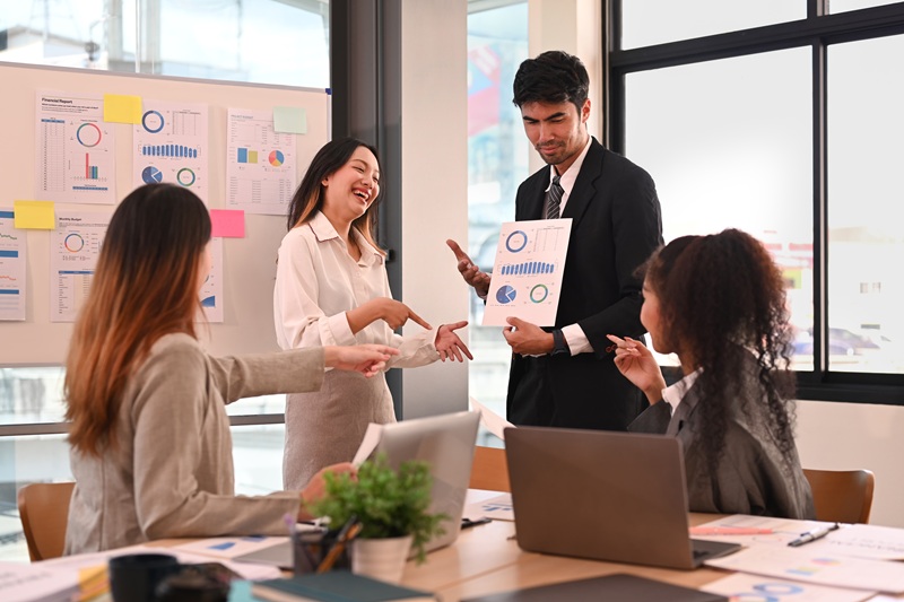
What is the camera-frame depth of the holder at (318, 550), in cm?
181.4
